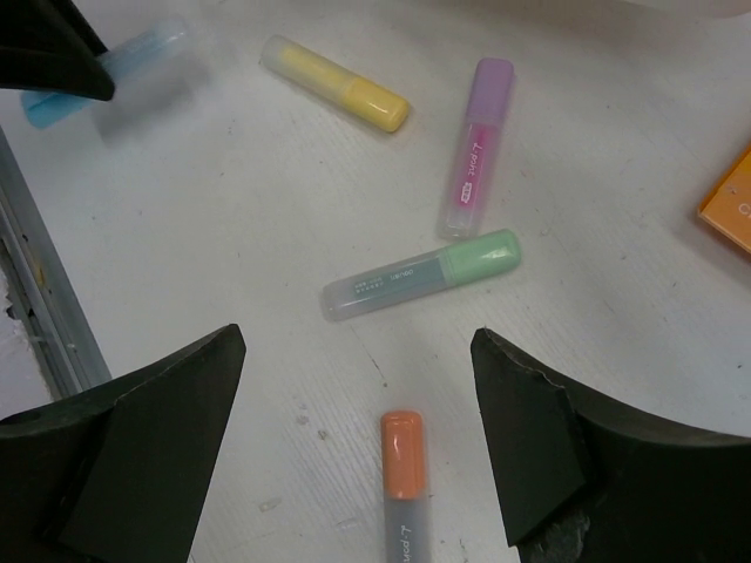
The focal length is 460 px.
The direct distance between the orange highlighter located at [401, 469] and the green highlighter located at [423, 273] works out to 4 inches.
The physical width of the green highlighter located at [423, 273] comes out to 1 inch.
Judging by eye, the orange highlighter located at [401, 469] is 10 inches from the camera.
At full length, the green highlighter located at [423, 273] measures close to 5 inches.
